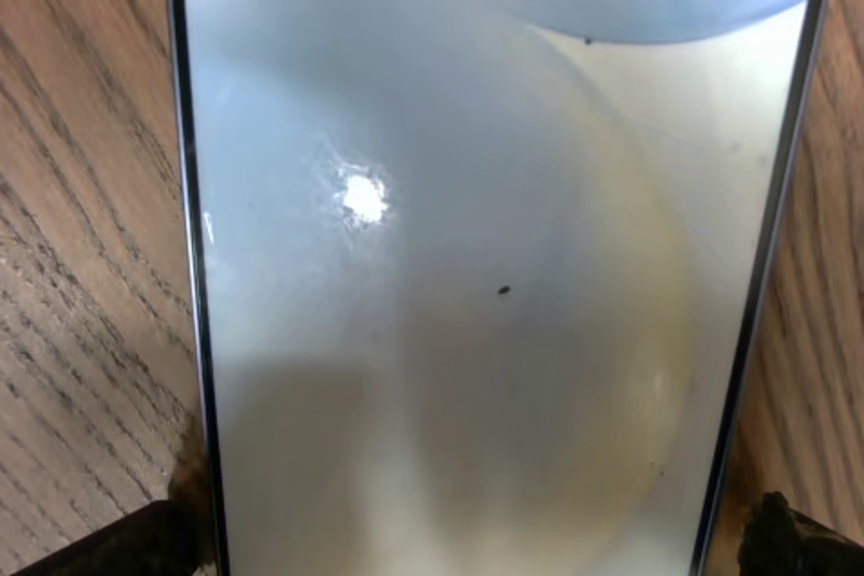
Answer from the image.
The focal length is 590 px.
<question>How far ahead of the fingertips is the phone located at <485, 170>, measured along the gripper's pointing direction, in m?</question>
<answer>0.010</answer>
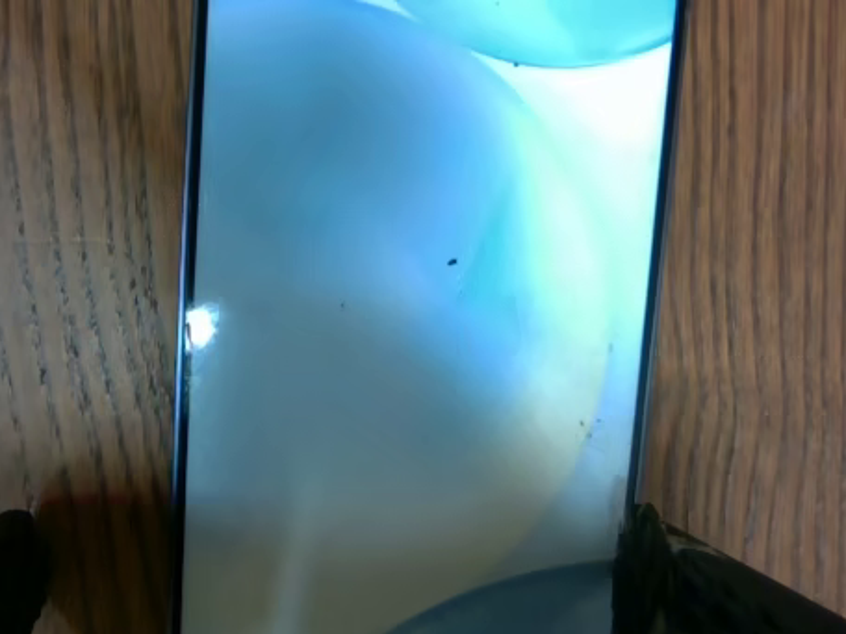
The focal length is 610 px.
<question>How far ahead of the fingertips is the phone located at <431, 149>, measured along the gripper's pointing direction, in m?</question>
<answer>0.031</answer>
